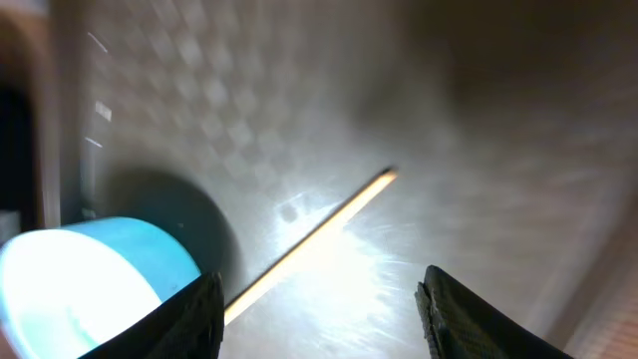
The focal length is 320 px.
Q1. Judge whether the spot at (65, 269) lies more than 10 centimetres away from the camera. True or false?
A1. True.

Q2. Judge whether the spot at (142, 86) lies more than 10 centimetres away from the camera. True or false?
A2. True.

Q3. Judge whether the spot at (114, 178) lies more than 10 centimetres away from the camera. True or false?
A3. True.

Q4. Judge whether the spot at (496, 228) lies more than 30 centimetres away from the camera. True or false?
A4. False.

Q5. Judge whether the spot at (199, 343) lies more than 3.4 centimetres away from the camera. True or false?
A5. True.

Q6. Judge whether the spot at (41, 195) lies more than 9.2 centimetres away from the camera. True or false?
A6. True.

